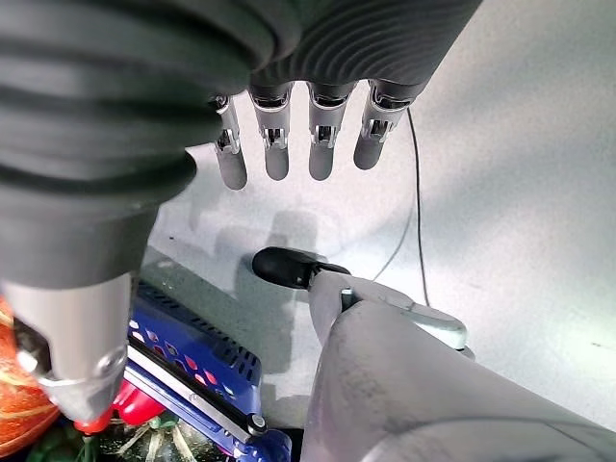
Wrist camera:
Question: Estimate the distance from the camera to point [409, 417].
Options: 3 cm | 11 cm | 6 cm
Answer: 11 cm

Question: Would point [233, 392] be more than 20 cm from the camera in this shot?
Options: Yes | No
Answer: Yes

Question: What is the depth value of point [526, 118]?
Options: 27 cm | 13 cm | 57 cm | 6 cm
Answer: 57 cm

Question: Point [108, 335] and point [548, 72]: which of them is farther from the lens?
Options: point [108, 335] | point [548, 72]
Answer: point [548, 72]

Question: how much deeper in the frame is point [515, 315] than point [391, 20]
Options: 15 cm | 53 cm | 28 cm | 8 cm
Answer: 53 cm

Question: What distance separates point [409, 417] from point [526, 118]?
Options: 40 cm | 24 cm | 67 cm
Answer: 67 cm

